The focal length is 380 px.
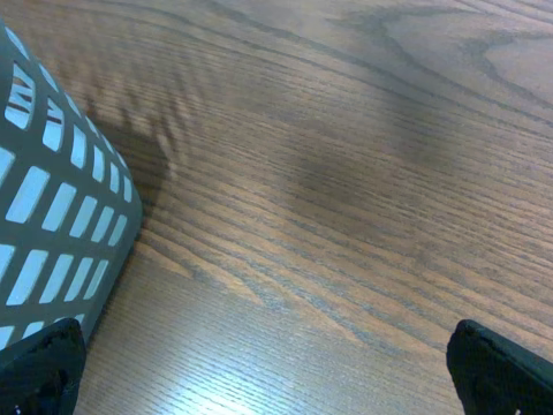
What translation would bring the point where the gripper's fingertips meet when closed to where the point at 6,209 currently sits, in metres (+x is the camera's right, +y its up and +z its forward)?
(-0.102, 0.033, 0.047)

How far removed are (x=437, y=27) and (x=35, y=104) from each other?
31.4cm

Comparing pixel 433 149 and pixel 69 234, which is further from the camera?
pixel 433 149

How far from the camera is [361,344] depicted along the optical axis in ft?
0.87

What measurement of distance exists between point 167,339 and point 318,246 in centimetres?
13.3

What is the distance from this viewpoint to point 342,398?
0.841 feet

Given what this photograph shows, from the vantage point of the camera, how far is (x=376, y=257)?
27.8 cm

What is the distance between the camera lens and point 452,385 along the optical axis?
9.96 inches

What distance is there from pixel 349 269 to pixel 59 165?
20.0cm

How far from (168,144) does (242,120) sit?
0.07 meters

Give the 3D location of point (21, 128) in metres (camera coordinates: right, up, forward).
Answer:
(-0.097, 0.030, 0.139)

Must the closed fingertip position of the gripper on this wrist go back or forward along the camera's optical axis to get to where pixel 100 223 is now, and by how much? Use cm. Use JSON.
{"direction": "forward", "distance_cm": 12.3}

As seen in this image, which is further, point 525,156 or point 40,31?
point 40,31

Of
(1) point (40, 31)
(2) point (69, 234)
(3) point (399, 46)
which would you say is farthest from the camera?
(1) point (40, 31)

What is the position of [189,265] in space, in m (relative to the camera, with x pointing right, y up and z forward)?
(-0.068, -0.045, 0.288)

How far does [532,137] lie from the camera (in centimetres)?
29.1

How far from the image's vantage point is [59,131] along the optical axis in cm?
16.6

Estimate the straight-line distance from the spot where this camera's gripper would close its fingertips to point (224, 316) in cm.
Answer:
19.1

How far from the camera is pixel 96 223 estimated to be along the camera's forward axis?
212 millimetres

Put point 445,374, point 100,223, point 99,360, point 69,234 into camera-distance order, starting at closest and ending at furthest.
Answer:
point 69,234, point 100,223, point 445,374, point 99,360

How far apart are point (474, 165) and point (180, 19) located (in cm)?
28.8

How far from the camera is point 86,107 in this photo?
332mm

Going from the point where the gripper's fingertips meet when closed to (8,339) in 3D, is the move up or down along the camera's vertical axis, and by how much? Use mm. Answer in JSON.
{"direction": "down", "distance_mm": 27}

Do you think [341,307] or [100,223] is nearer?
[100,223]

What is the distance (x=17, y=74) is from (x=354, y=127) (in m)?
0.23

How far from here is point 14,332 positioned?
0.17 meters

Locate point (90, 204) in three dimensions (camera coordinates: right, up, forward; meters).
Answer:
(-0.102, 0.002, 0.201)
